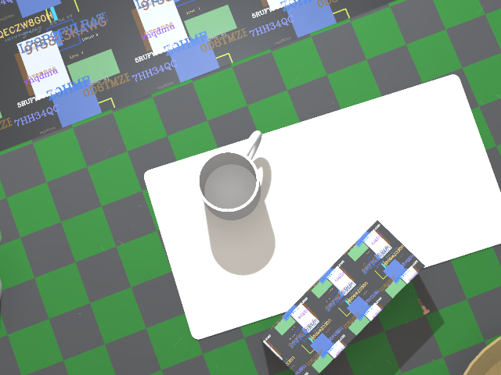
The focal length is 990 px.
I'd like to know the distance between the box seen at <343, 301> and the mug seen at <231, 181>. (in centimetres) A rough figure will do. 20 cm
If you stretched a string from the spot at <450, 92> straight to the spot at <378, 276>, how long would it be in centimetres? A rough figure will do. 25 cm
In this picture, how far from the camera is the mug seen at <231, 181> in centimetres? A rough figure will do. 117 cm
What's the camera's distance to the box seen at <343, 301> in centimetres? A rough figure will do. 108 cm
Depth of the spot at <450, 92> from the viewer in centimetres? A rough figure will do. 119 cm
What's the distance to the spot at <94, 120> from the camera position in centimetres? A rough figure will do. 120 cm
How far is it from the spot at <290, 108> over to the spot at <469, 366> in centimetres? A rough figure will do. 37 cm
Find the distance between the spot at <70, 336> and the camera. (in centimetres) A rough figure will do. 116 cm
